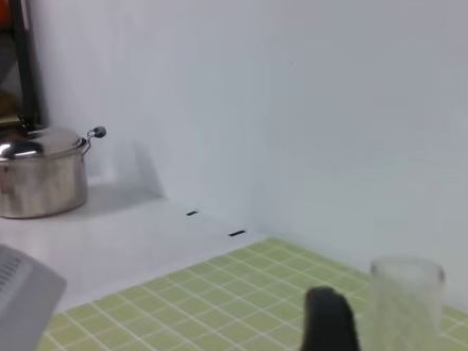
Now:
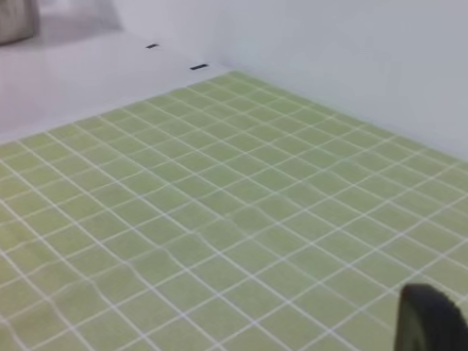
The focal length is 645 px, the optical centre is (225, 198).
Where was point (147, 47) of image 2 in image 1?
[187, 214]
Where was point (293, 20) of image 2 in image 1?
[327, 191]
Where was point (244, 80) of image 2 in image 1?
[281, 246]
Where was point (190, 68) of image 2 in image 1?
[229, 235]
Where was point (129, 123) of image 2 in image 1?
[171, 293]
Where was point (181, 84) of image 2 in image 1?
[220, 251]
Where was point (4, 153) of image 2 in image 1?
[51, 326]
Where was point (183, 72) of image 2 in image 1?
[222, 239]
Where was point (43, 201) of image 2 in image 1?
out of view
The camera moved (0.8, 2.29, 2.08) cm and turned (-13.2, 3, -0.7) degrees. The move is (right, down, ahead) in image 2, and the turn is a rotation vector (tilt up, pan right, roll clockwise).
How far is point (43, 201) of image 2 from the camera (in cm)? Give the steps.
Same point in image 1: out of view, so can't triangulate
Estimated depth: about 70.3 cm
